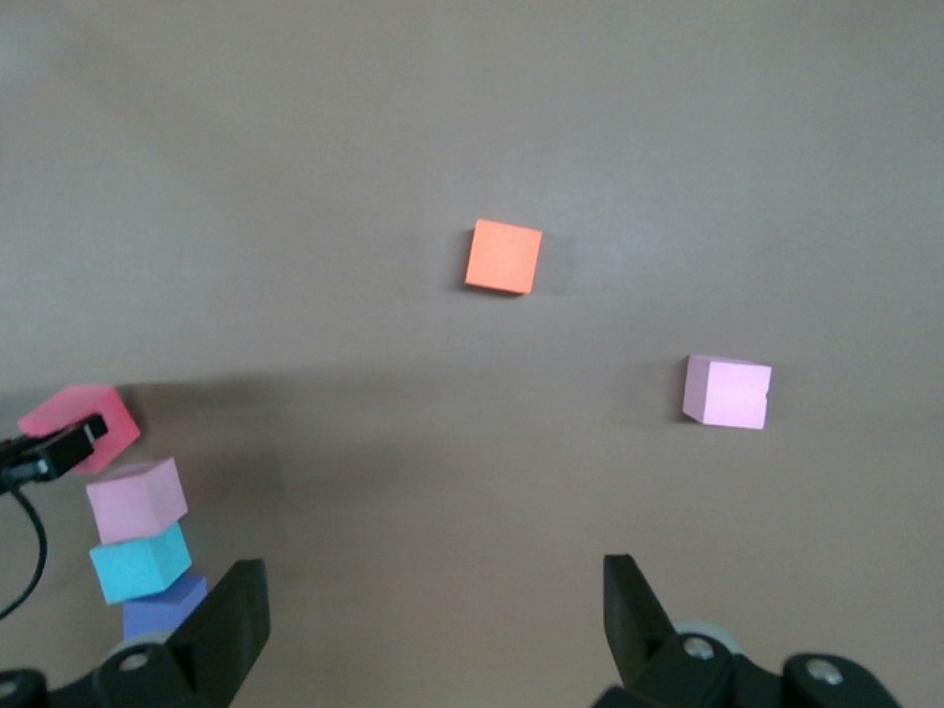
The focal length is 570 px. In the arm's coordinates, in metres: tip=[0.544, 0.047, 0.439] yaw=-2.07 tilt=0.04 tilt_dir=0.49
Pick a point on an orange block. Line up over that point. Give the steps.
Orange block: pixel (503, 261)
Where the gripper would land: (474, 372)
Offset right in the picture ≈ 0.030 m
Offset up in the picture ≈ 0.112 m
Picture right, in the arm's axes = (cos(yaw), sin(yaw)) = (cos(-2.07), sin(-2.07)) = (-0.479, -0.878)
Picture up, in the arm's axes = (-sin(yaw), cos(yaw)) = (0.878, -0.479)
Move = offset right × picture right + offset up × picture up = 0.030 × (-0.479, -0.878) + 0.112 × (0.878, -0.479) = (0.084, -0.080) m
Goal = tip + move = (0.544, 0.047) + (0.084, -0.080) = (0.628, -0.033) m
Length of the move = √(0.084² + (-0.080)²) = 0.116 m
Lined up before moving (within 0.02 m)? 0.116 ≥ 0.02, so no
